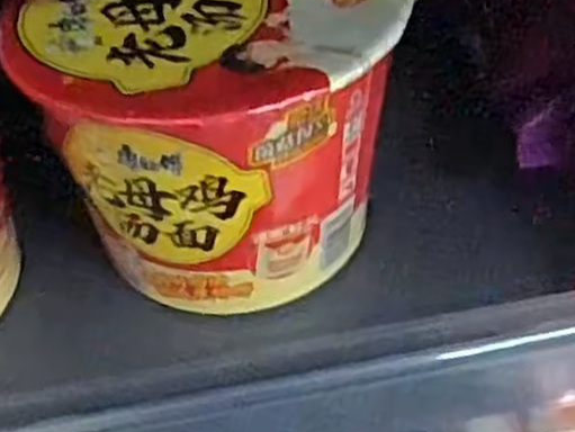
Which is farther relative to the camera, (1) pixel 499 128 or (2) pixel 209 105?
(1) pixel 499 128

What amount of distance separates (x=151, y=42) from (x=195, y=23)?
0.016m

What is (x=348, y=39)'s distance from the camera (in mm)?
258

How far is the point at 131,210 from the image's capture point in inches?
11.00

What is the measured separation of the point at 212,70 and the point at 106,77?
31mm

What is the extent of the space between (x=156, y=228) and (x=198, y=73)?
5.7 centimetres

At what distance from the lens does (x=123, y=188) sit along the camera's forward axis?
27.2 centimetres

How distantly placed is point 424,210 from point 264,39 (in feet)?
0.359

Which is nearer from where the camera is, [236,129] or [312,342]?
[236,129]

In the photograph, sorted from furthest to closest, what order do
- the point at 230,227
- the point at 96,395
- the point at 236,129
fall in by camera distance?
the point at 96,395 → the point at 230,227 → the point at 236,129

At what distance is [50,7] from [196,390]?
14.6cm

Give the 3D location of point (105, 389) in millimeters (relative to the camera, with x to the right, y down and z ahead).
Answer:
(-66, 63, 316)

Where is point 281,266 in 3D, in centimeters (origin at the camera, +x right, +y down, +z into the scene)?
(-0.2, 1.7, 30.1)

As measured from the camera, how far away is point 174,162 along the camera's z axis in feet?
0.834

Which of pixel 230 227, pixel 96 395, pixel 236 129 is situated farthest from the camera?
pixel 96 395

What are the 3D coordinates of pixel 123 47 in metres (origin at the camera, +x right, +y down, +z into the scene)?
(-0.051, -0.052, 0.264)

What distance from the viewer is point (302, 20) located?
0.271 m

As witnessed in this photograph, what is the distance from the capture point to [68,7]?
11.15 inches

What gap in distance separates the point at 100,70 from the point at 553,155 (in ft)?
0.547

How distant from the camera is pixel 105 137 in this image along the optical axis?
0.256 meters

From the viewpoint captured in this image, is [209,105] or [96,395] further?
[96,395]

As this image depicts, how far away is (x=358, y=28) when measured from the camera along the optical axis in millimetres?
261

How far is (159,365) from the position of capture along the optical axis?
0.322 meters
